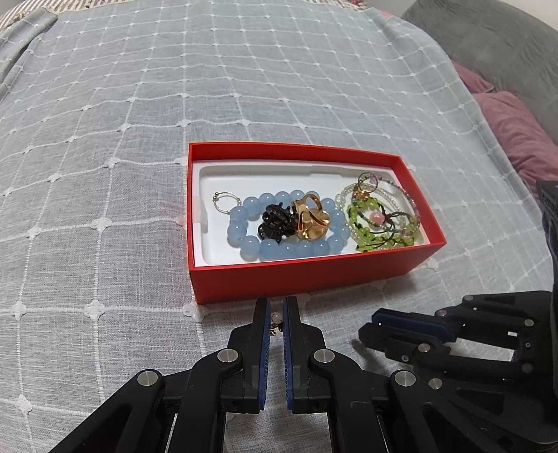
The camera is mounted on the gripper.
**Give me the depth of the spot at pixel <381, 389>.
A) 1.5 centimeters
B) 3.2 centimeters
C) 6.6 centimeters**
C) 6.6 centimeters

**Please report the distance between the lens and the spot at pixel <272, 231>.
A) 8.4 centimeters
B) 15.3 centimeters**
B) 15.3 centimeters

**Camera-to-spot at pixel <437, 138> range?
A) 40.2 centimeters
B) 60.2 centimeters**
A) 40.2 centimeters

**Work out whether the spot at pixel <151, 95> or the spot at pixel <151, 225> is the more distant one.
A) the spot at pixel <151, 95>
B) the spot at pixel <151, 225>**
A) the spot at pixel <151, 95>

